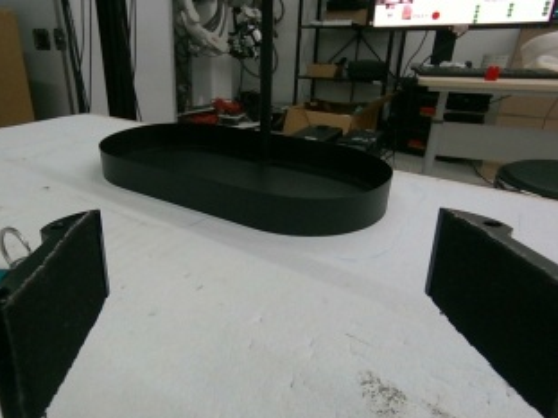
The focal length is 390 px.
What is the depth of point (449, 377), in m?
0.162
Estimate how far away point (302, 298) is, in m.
0.212
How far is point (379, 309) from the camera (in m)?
0.203
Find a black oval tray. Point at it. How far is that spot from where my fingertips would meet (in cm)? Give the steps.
Where the fingertips would meet: at (256, 237), depth: about 11.2 cm
Black oval tray: at (304, 187), depth: about 36.1 cm
Ahead = object depth - fingertip depth = 36.1 - 11.2 = 24.9 cm
Right of the fingertips: about 6.3 cm
Down from the fingertips: about -3.2 cm
Distance = sqrt(ahead^2 + right^2 + down^2) = sqrt(24.9^2 + 6.3^2 + (-3.2)^2) = 25.9 cm
